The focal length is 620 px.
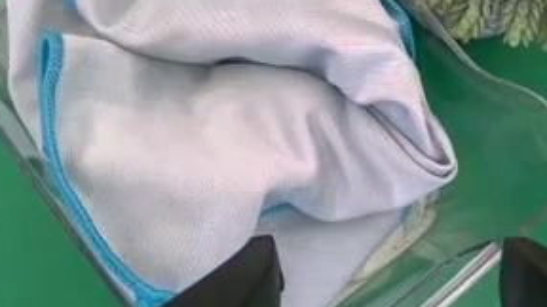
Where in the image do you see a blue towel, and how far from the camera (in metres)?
(225, 76), 0.271 metres

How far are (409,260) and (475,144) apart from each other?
0.076 meters

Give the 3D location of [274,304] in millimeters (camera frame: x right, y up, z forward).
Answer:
(0, -23, 96)

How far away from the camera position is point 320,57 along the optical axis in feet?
0.795

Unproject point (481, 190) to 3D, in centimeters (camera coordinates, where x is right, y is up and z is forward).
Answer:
(11.4, -2.0, 32.8)

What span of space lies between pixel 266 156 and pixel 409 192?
2.56 inches

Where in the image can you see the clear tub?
(489, 188)

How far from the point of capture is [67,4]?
0.271m

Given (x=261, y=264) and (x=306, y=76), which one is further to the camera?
(x=306, y=76)

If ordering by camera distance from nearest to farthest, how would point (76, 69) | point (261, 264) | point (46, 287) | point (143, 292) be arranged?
point (261, 264) → point (143, 292) → point (76, 69) → point (46, 287)

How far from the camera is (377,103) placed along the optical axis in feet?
0.802

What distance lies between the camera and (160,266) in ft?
0.743

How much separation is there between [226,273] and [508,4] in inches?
8.77

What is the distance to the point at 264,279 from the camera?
0.086m

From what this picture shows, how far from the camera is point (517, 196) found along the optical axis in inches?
12.94

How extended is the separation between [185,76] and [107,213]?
0.244 feet

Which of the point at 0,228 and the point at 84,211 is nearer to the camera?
the point at 84,211

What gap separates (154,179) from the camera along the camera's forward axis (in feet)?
0.747

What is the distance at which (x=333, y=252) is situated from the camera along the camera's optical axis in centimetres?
29.1
